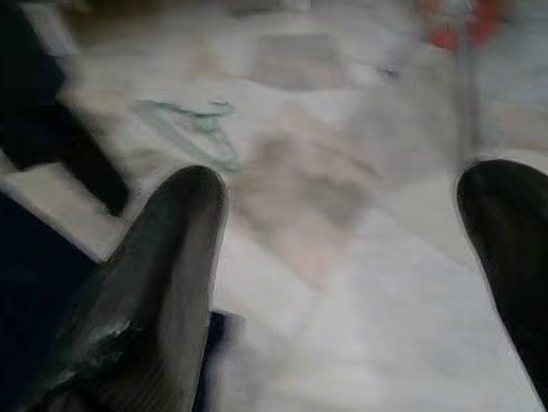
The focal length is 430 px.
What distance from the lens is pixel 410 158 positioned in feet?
2.97

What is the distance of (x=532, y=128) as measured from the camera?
2.968 ft

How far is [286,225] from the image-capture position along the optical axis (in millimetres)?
857

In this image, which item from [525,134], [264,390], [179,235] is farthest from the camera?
[525,134]

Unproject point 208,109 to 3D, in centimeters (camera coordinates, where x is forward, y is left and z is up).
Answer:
(103.9, 15.9, 23.6)

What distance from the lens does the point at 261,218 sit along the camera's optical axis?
2.850 ft

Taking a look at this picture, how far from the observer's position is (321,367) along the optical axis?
28.62 inches

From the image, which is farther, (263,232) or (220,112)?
(220,112)

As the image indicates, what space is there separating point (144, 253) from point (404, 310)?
76.7cm

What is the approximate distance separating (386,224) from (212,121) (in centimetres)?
47.0

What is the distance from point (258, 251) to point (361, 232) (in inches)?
8.06

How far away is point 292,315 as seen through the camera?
2.539 ft

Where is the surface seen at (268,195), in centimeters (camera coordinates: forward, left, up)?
(89.5, 1.0, 2.3)

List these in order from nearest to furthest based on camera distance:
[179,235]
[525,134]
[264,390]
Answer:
[179,235], [264,390], [525,134]

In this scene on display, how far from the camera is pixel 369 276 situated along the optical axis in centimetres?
79.6

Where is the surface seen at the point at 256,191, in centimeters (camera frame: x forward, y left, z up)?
(90.2, 3.5, 3.2)

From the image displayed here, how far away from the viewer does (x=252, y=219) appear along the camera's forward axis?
0.87 meters

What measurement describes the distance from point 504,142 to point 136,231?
980 mm

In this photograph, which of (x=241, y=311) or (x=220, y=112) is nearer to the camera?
(x=241, y=311)

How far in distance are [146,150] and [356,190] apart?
48.6 centimetres

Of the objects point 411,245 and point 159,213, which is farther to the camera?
point 411,245

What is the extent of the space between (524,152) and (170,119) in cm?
78.8

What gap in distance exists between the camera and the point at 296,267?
0.81 m
